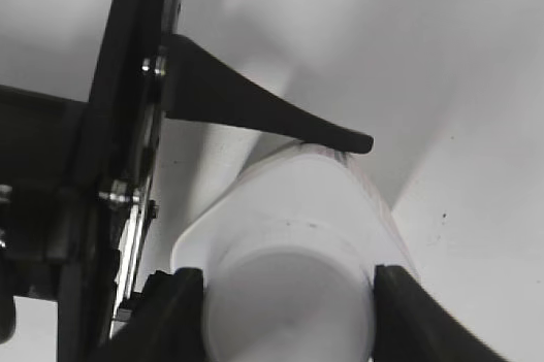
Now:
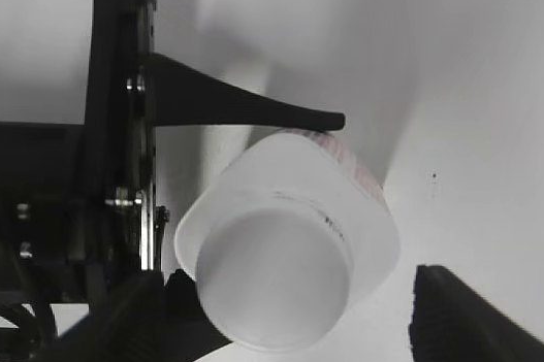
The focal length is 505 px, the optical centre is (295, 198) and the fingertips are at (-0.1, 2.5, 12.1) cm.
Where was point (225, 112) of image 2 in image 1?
[247, 116]
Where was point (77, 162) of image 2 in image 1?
[74, 145]
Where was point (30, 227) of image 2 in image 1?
[9, 214]
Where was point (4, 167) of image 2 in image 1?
out of view
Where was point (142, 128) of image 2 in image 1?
[151, 115]
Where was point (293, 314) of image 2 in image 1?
out of view
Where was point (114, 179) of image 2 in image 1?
[108, 168]
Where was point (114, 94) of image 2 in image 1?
[126, 73]
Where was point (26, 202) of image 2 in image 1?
[8, 184]
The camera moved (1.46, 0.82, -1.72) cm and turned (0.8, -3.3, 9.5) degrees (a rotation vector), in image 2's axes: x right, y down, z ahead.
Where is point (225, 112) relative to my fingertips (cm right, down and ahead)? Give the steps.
Match in image 1: (247, 116)
Lens distortion: small
Without the rotation = (247, 116) rotated by (-0.8, 3.3, -9.5) degrees = (264, 130)
Shift in x = 264 - 225 = 39 px
Pixels from centre = 264 - 295 = -31 px
Depth = (focal length · move right - pixels from centre · move ahead) / shift = (505 · 1.46 - (-31) · (-1.72)) / 39 = (737.3 - 53.32) / 39 = 683.98 / 39 = 17.5 cm
Right of the camera = (x - centre x) · depth / focal length = (225 - 295) · 17.5 / 505 = -2.4 cm
Down from the camera = (y - centre y) · depth / focal length = (112 - 198) · 17.5 / 505 = -3.0 cm
From the fingertips = (right, down, depth) - fingertips = (-2.4, -3.0, 17.5) - (-0.1, 2.5, 12.1) = (-2.3, -5.5, 5.4) cm
If I closed now, would that point be between the fingertips? no
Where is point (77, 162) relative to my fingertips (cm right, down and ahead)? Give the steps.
Match in image 1: (74, 145)
Lens distortion: small
Without the rotation = (74, 145) rotated by (-0.8, 3.3, -9.5) degrees = (103, 187)
Shift in x = 103 - 77 = 26 px
Pixels from centre = 103 - 295 = -192 px
Depth = (focal length · move right - pixels from centre · move ahead) / shift = (505 · 1.46 - (-192) · (-1.72)) / 26 = (737.3 - 330.24) / 26 = 407.06 / 26 = 15.7 cm
Right of the camera = (x - centre x) · depth / focal length = (77 - 295) · 15.7 / 505 = -6.8 cm
Down from the camera = (y - centre y) · depth / focal length = (162 - 198) · 15.7 / 505 = -1.1 cm
From the fingertips = (right, down, depth) - fingertips = (-6.8, -1.1, 15.7) - (-0.1, 2.5, 12.1) = (-6.7, -3.6, 3.6) cm
If I closed now, would that point be between the fingertips? no
